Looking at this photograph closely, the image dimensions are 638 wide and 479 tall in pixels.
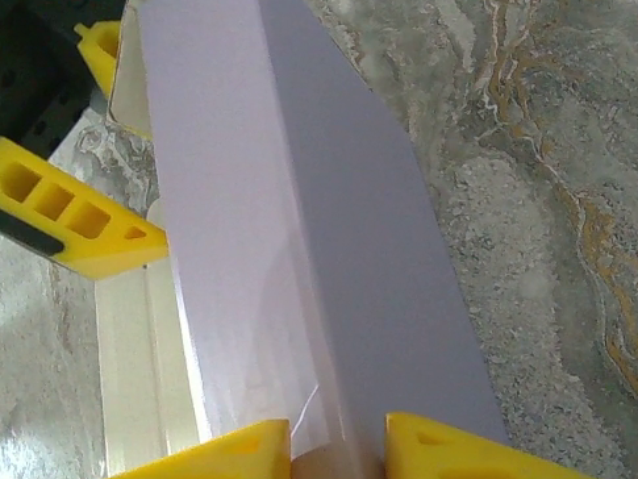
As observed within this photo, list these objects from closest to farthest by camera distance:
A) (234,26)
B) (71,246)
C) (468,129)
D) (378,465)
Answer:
(378,465) < (234,26) < (71,246) < (468,129)

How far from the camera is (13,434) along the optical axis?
1.147 ft

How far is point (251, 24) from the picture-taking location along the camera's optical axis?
12.5 cm

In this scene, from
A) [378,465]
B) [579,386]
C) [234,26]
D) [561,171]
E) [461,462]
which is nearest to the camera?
[461,462]

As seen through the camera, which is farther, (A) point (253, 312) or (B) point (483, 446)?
(A) point (253, 312)

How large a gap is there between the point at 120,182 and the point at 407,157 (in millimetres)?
217

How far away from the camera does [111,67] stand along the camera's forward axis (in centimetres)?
17.3

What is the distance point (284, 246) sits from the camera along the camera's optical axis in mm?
106

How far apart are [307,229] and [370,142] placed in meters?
0.082

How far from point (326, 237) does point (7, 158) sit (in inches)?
4.42

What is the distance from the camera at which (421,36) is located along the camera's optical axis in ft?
0.871

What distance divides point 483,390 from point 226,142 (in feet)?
0.449

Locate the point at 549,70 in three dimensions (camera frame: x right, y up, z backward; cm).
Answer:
(10.4, 7.6, -22.9)

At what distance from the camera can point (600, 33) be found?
22.1cm

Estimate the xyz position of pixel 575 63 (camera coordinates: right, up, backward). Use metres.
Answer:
(0.114, 0.078, -0.224)

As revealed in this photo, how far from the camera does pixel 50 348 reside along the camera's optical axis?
1.152 feet

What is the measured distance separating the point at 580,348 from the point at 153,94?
17.8cm

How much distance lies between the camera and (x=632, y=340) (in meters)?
0.190

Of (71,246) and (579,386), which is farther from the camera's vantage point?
(579,386)

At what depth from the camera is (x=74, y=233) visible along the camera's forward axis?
16.7 cm

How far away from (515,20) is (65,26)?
19.4 centimetres

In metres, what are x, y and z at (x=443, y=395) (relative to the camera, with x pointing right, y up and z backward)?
(0.036, -0.045, -0.146)

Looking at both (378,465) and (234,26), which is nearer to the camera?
(378,465)
